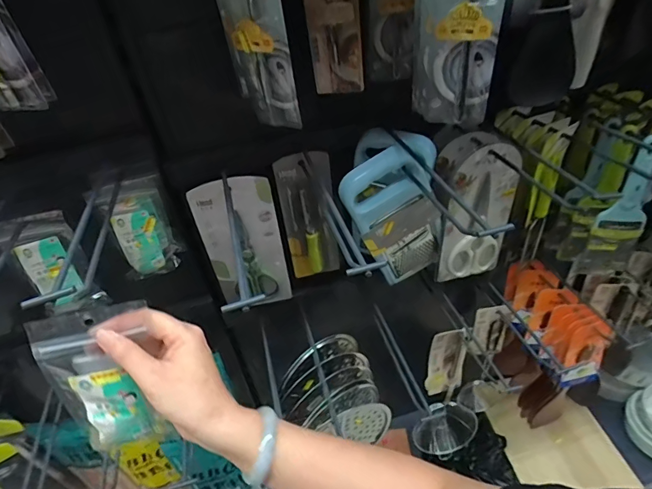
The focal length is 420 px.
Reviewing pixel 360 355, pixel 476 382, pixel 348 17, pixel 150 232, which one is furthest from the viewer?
pixel 476 382

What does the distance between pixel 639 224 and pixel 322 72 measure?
60.1 centimetres

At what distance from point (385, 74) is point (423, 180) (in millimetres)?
158

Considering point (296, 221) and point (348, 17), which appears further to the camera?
point (296, 221)

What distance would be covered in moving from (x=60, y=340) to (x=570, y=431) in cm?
154.1

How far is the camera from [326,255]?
78.6cm

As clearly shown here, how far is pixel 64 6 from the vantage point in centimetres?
49.8

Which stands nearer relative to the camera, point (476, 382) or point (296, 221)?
point (296, 221)

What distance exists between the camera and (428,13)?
401 millimetres

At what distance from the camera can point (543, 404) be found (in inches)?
41.08

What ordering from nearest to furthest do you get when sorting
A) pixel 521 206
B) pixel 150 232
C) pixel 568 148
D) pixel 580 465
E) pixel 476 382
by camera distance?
pixel 150 232, pixel 568 148, pixel 521 206, pixel 476 382, pixel 580 465

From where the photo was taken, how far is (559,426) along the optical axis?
1.368 metres

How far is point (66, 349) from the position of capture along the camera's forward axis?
0.336 meters

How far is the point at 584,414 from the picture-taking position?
1369mm

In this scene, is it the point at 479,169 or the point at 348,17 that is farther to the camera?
the point at 479,169

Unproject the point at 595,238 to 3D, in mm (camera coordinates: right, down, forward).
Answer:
(483, -11, 749)

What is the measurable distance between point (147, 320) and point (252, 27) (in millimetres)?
296

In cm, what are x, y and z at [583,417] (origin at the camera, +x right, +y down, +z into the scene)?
(84.4, 56.7, 137.1)

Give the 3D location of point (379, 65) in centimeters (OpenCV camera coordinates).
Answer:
(7.4, -24.7, 57.8)

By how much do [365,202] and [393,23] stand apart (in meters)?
0.237

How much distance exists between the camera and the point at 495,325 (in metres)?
0.867

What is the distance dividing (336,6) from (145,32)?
25.6 centimetres

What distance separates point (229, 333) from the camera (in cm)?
91.6
